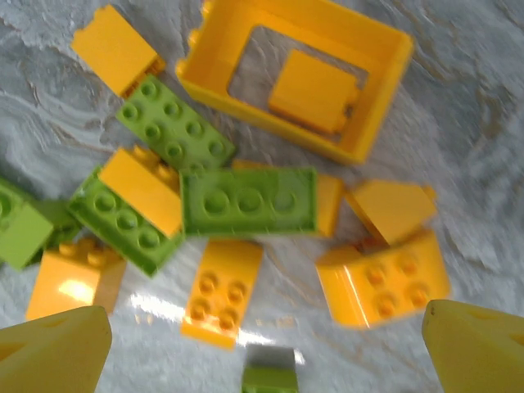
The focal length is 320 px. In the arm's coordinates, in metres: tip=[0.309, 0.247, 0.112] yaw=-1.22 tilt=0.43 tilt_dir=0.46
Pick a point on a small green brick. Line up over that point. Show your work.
Small green brick: pixel (95, 205)
Going straight down, the gripper lands at: (273, 254)
Offset right in the image ≈ -0.098 m
Offset up in the image ≈ 0.031 m
Image right, in the arm's axes = (cos(yaw), sin(yaw)) = (cos(-1.22), sin(-1.22)) = (0.344, -0.939)
Image up, in the arm's axes = (-sin(yaw), cos(yaw)) = (0.939, 0.344)
Move = offset right · image right + offset up · image up = -0.098 · (0.344, -0.939) + 0.031 · (0.939, 0.344) = (-0.005, 0.103) m
Target = tip + move = (0.309, 0.247) + (-0.005, 0.103) = (0.304, 0.350) m
Length of the move = √((-0.005)² + 0.103²) = 0.103 m
Lined up before moving (within 0.02 m)? 0.103 ≥ 0.02, so no
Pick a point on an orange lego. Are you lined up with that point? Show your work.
Orange lego: pixel (228, 270)
Going straight down, the gripper lands at: (273, 254)
Offset right in the image ≈ -0.025 m
Offset up in the image ≈ -0.006 m
Image right, in the arm's axes = (cos(yaw), sin(yaw)) = (cos(-1.22), sin(-1.22)) = (0.344, -0.939)
Image up, in the arm's axes = (-sin(yaw), cos(yaw)) = (0.939, 0.344)
Move = offset right · image right + offset up · image up = -0.025 · (0.344, -0.939) + (-0.006) · (0.939, 0.344) = (-0.014, 0.021) m
Target = tip + move = (0.309, 0.247) + (-0.014, 0.021) = (0.295, 0.268) m
Length of the move = √((-0.014)² + 0.021²) = 0.025 m
Lined up (within 0.02 m)? 0.025 ≥ 0.02, so no
